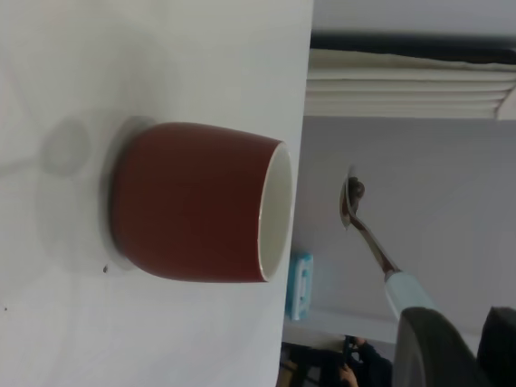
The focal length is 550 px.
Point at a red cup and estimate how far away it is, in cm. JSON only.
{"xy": [191, 203], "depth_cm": 28.9}
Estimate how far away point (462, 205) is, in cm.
145.9
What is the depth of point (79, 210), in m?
0.283
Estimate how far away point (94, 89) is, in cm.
28.5
